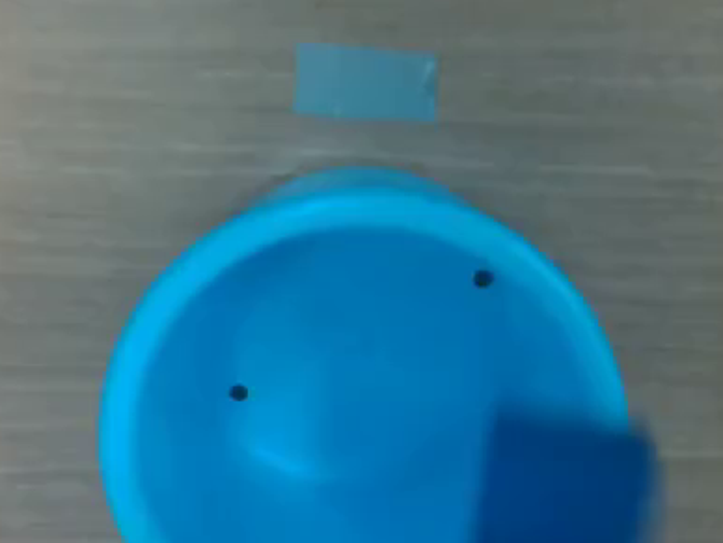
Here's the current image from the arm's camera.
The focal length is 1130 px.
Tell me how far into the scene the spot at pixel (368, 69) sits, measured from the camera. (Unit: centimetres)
27.0 centimetres
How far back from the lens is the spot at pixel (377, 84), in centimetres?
27.1 centimetres
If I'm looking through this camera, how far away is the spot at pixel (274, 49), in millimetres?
268 millimetres
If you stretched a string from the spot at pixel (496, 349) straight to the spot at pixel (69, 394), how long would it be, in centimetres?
10.9 centimetres
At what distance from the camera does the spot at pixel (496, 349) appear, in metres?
0.278 metres
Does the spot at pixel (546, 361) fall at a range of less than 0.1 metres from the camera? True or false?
False
